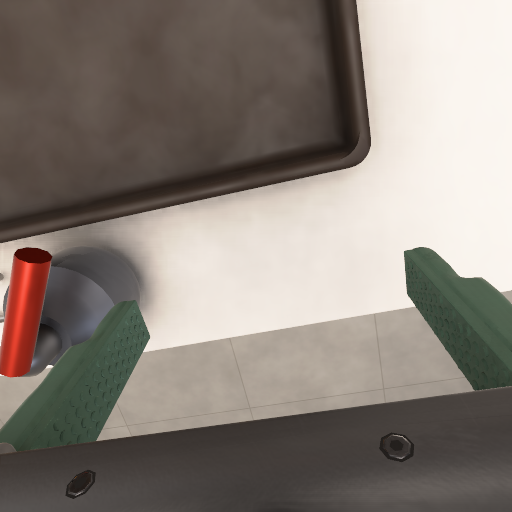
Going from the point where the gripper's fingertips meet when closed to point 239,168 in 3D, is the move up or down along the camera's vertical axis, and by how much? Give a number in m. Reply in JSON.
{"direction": "up", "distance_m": 0.069}

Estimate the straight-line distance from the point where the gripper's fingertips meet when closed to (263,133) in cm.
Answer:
10.6

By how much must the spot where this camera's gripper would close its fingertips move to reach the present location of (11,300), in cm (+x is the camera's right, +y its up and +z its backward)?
(-10.9, -0.2, -0.2)

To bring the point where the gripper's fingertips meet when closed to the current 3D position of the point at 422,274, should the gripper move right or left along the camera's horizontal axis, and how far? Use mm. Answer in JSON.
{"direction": "right", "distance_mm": 52}

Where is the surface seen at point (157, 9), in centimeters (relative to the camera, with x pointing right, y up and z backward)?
(-5.2, 12.9, -19.0)

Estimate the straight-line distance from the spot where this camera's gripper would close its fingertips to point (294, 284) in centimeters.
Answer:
10.0

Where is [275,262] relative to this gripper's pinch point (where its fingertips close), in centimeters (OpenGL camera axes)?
(0.8, 1.3, -9.3)

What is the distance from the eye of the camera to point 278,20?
19.0 cm

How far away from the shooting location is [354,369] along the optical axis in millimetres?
1163

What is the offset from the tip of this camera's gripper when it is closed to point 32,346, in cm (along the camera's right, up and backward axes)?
(-10.9, -2.5, -1.7)

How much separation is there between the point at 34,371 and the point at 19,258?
6.6cm

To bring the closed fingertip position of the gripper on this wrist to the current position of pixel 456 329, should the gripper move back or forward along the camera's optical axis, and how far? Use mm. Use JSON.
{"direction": "back", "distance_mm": 51}

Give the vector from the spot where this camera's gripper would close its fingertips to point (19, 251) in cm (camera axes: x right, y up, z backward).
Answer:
(-10.4, 1.9, 0.0)

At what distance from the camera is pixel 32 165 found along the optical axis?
0.22 meters

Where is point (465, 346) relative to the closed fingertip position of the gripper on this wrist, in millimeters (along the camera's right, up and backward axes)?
(51, -7, 55)

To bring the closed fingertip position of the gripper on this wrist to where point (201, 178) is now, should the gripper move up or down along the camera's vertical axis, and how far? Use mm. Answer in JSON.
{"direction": "up", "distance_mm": 63}

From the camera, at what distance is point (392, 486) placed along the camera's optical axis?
0.157 ft

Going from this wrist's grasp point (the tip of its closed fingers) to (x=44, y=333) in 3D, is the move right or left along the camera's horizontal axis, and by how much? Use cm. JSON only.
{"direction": "left", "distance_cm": 11.4}
